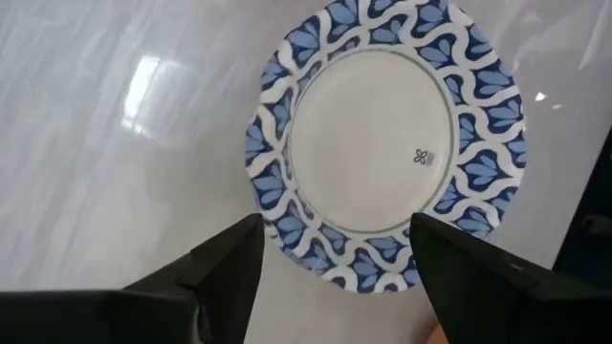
Input: Please report the distance between the fingertips and the top patterned bowl @ (385,130). [cm]
Output: 13.6
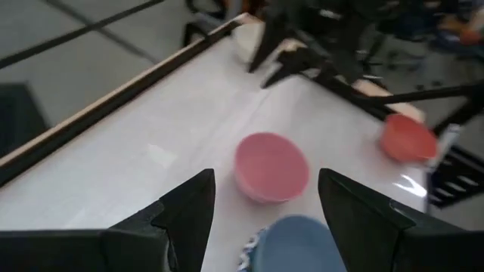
Input: Please report the distance between the fingertips and the pink bowl @ (271,165). [cm]
Output: 42.1
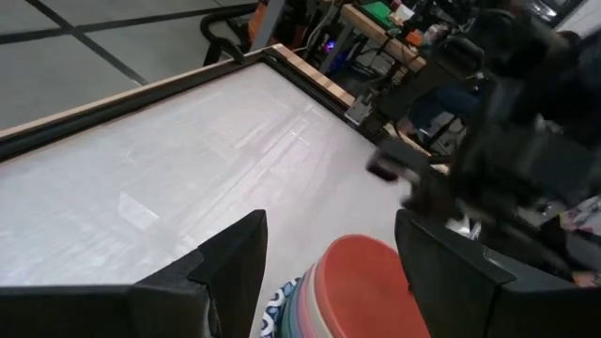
Input: Please report the distance between the fingertips and the orange bowl @ (366,301). [cm]
Output: 26.7
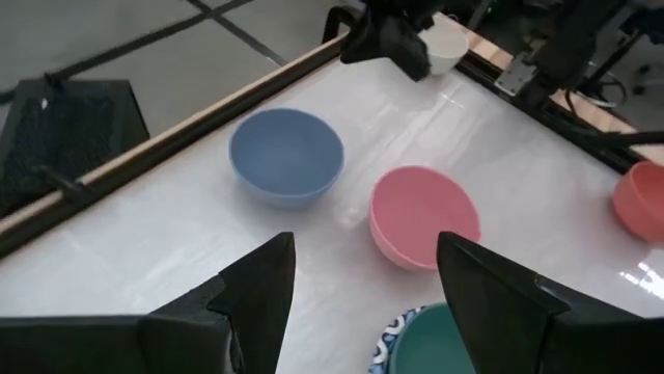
Input: Please report the distance between the fingertips and the teal bowl @ (430,349). [cm]
Output: 32.6
